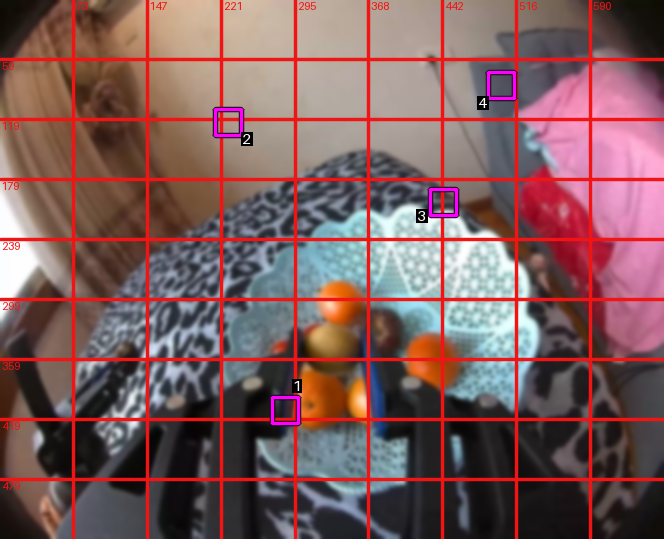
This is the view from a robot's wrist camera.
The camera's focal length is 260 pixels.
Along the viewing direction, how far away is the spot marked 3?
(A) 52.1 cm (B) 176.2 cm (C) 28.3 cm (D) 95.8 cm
C
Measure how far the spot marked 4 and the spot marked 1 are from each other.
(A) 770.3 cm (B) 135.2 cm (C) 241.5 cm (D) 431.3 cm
B
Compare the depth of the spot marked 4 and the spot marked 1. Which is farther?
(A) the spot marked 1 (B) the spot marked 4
B
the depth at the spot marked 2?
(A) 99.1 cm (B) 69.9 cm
A
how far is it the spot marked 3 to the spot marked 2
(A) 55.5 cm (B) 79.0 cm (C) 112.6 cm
C
